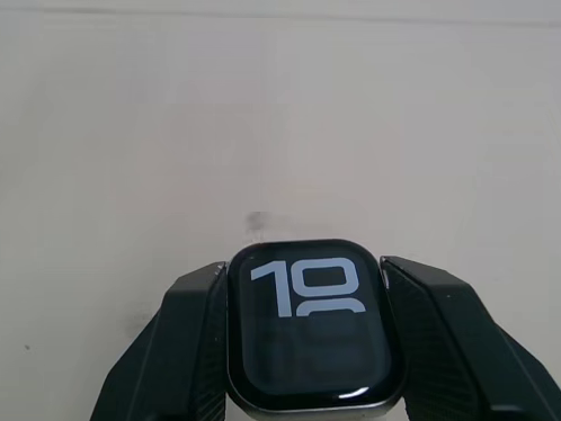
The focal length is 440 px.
Query: From where this photo was taken, how far away is the spot at x=248, y=265 in centimeters? Roughly is fine. Tell me briefly.
Result: About 10 cm from the camera.
Query: How far away does the spot at x=334, y=306 sit from the point where this was shot in centimeters? Roughly is fine. Tell me briefly.
Result: Roughly 9 cm.
Query: In this picture, how far from the camera is the spot at x=359, y=310 in centimeters? Roughly is fine. Tell me briefly.
Result: About 9 cm from the camera.
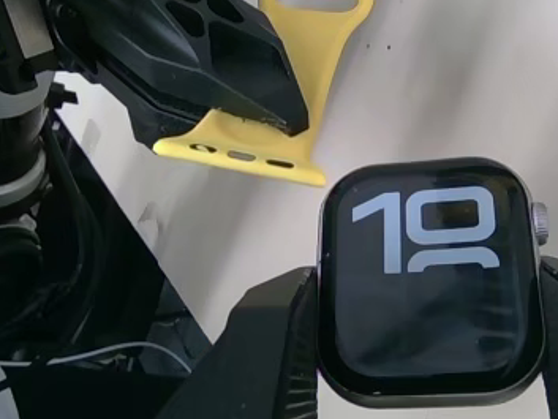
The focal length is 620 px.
Query: From where this photo was taken, how far away is the watch at x=433, y=282 in centimeters? Roughly is fine. Tell me briefly.
Result: About 9 cm from the camera.
Query: How far away does the spot at x=446, y=106 sit from the point where this was shot in centimeters? Roughly is fine. Tell me briefly.
Result: Roughly 23 cm.
Query: In this picture, how far from the camera is the spot at x=527, y=49 in centimeters? Roughly is fine. Tell me briefly.
Result: About 20 cm from the camera.
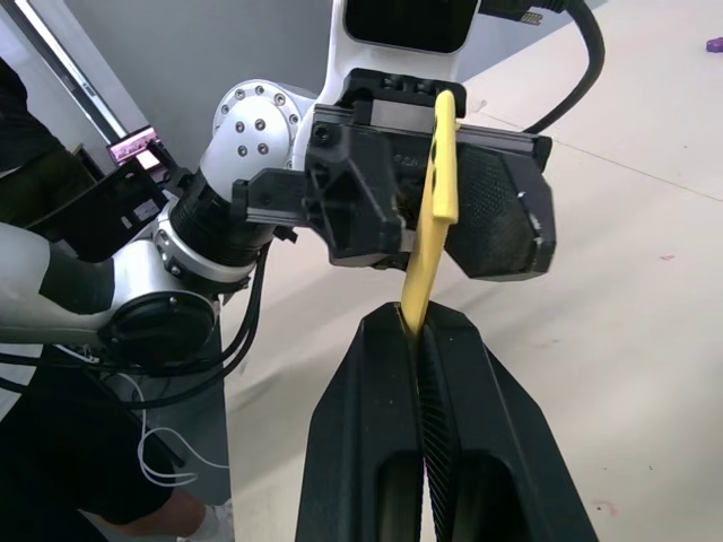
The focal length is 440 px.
Query: From where this photo was taken, how far away is the yellow strap at x=440, y=181 in centimeters? Roughly is fine. Tell me briefly.
Result: About 8 cm from the camera.
Query: How far away does the spot at x=356, y=19 sit from the point where this was shot in centimeters? Roughly is fine. Tell me briefly.
Result: Roughly 15 cm.
Query: In this picture, how far from the camera is the spot at x=133, y=367 in centimeters? Roughly is fine. Tell me briefly.
Result: About 30 cm from the camera.
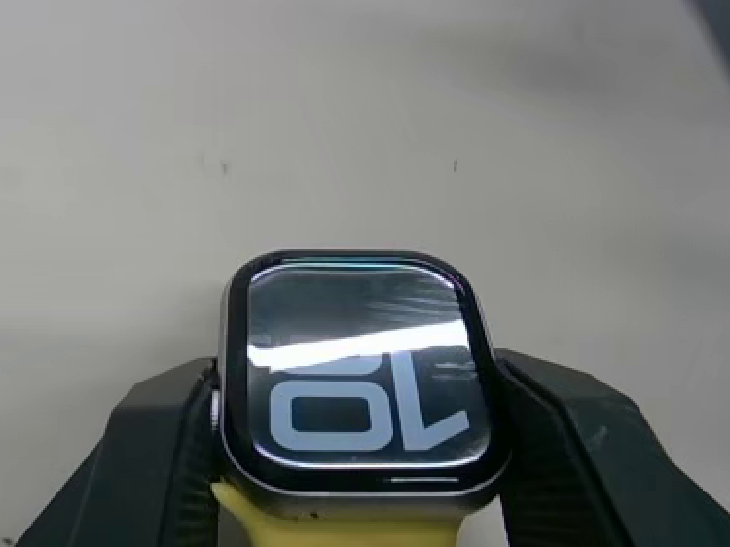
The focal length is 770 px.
Query: From where this photo was taken, how far away is the spot at x=390, y=437 in centimeters? Roughly is fine. Tell me briefly.
Result: About 9 cm from the camera.
Query: How far away does the spot at x=273, y=530 sit from the point where this was shot in centimeters? Roughly is fine. Tell me briefly.
Result: Roughly 9 cm.
Query: In this picture, how far from the camera is the spot at x=653, y=466 in centimeters? Roughly is fine. Tell me briefly.
Result: About 7 cm from the camera.
